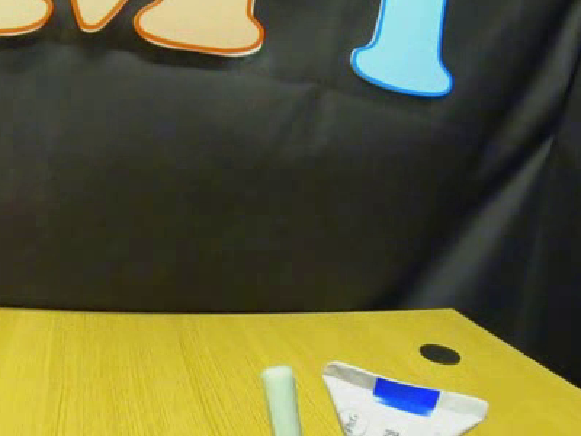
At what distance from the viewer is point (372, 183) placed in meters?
0.58

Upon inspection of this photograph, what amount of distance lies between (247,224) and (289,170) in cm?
8.6

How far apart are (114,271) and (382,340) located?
0.34 meters

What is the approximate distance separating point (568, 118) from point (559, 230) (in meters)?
0.21

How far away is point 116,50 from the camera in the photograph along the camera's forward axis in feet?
1.36

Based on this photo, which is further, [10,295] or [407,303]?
[407,303]

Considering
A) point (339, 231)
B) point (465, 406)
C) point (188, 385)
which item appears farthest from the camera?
point (339, 231)

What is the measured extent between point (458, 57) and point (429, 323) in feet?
1.43

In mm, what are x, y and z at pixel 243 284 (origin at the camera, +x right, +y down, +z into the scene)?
(-60, 92, 571)

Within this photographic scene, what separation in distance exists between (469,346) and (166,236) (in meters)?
0.42

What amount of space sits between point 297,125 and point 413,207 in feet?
0.67

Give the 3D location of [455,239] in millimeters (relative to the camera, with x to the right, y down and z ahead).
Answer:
(237, 32, 639)

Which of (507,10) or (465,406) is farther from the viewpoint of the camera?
(507,10)

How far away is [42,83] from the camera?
39.2 centimetres

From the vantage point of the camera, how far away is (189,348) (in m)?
0.48

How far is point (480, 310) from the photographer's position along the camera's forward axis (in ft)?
2.10

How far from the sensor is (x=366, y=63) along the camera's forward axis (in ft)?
1.74

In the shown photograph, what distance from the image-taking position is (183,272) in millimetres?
538

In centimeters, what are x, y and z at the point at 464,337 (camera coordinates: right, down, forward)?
(24.2, 19.0, 59.9)

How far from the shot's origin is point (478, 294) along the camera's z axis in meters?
0.63

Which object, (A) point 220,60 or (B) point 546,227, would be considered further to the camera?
(B) point 546,227

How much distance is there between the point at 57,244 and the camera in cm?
46.8

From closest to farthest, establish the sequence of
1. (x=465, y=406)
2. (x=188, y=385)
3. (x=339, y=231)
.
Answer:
(x=465, y=406)
(x=188, y=385)
(x=339, y=231)
